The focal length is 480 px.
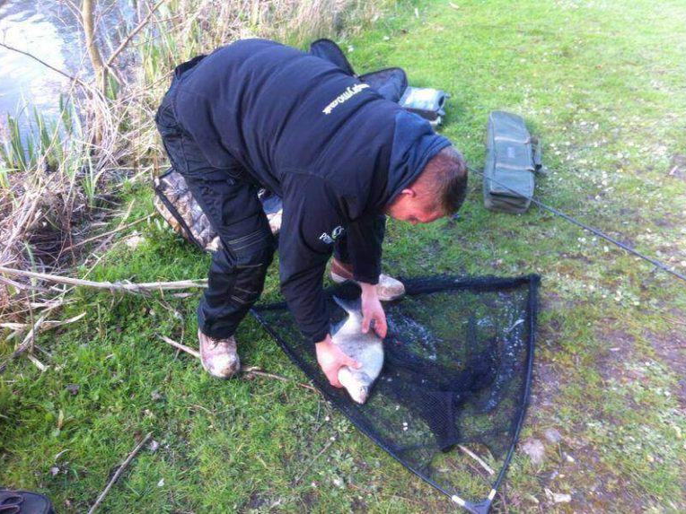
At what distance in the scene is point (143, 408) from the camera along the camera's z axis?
2.42m

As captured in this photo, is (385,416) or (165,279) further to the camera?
(165,279)

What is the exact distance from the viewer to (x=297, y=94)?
1.72 metres

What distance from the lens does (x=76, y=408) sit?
2.38 meters

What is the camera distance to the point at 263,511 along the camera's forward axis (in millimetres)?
2037

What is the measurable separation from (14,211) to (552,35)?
624 cm

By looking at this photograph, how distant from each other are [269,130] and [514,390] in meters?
1.73

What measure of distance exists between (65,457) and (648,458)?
2669 millimetres

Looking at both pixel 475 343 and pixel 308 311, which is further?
pixel 475 343

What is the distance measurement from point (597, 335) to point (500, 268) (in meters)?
0.72

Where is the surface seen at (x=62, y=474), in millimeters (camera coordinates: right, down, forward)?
(-1266, 985, 2147)

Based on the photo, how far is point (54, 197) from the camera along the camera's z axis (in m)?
3.37

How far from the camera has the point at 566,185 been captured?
3.81 meters

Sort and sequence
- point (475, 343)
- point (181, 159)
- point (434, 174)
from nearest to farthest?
point (434, 174), point (181, 159), point (475, 343)

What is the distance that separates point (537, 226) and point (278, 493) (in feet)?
8.21

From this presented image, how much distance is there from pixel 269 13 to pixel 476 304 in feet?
15.6

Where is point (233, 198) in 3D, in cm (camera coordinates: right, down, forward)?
(-48, -26, 208)

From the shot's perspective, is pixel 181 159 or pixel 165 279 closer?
pixel 181 159

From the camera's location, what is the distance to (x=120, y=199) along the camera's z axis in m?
3.79

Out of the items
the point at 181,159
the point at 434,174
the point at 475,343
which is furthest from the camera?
the point at 475,343

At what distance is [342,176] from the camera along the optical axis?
1.59 meters

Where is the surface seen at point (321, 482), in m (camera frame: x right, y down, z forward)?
(-0.10, 1.01, 2.13)

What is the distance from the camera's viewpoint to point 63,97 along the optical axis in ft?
13.9
